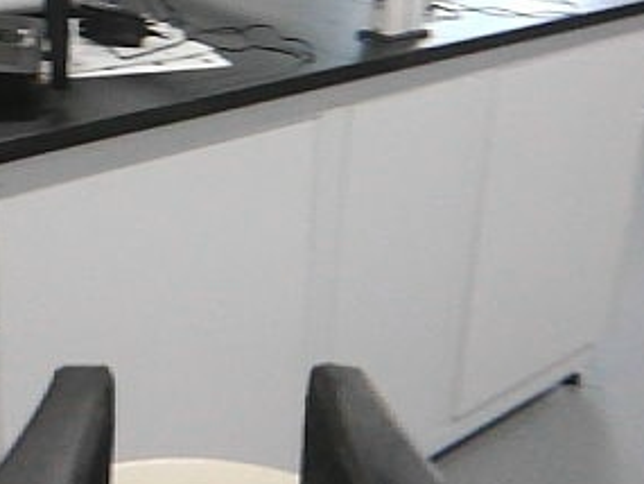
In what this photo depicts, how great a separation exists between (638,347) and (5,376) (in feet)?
5.37

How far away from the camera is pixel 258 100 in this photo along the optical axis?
134.6cm

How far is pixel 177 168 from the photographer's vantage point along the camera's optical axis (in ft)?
3.89

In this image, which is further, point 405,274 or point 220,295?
point 405,274

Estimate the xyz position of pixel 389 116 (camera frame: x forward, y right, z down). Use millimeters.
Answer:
(1548, 94, -173)

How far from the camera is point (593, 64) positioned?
1.88 metres

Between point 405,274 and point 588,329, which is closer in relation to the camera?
point 405,274

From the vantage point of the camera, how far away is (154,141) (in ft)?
3.80

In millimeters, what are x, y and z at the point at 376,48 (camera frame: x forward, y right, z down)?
(1527, 75, -264)

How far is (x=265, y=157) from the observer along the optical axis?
4.586ft

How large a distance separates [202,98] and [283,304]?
426 millimetres

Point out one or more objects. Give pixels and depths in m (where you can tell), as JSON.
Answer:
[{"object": "lid", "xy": [204, 478]}, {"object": "lab bench island", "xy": [231, 75], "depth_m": 1.254}]

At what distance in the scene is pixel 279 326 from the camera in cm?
153.1

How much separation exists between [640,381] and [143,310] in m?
1.40

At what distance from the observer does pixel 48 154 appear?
3.570ft

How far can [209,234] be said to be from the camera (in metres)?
1.23

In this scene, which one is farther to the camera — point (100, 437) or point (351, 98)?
point (351, 98)

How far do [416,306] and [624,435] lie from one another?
0.60 m
